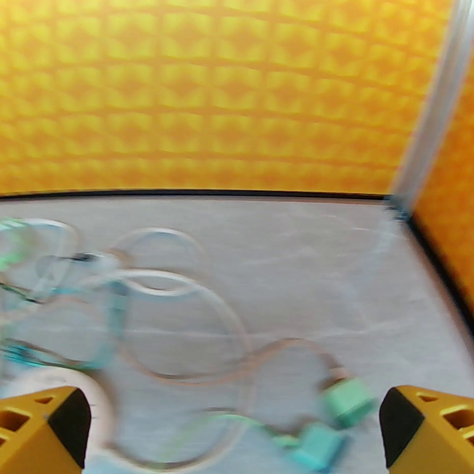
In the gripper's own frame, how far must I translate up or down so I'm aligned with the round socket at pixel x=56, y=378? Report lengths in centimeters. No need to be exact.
down 16 centimeters
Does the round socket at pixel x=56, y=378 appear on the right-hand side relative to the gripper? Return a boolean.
false
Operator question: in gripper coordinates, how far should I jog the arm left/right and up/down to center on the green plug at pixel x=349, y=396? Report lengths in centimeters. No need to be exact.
right 12 centimeters, down 19 centimeters
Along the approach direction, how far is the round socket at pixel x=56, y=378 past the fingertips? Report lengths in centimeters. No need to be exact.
12 centimeters
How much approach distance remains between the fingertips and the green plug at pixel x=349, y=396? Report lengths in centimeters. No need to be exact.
13 centimeters
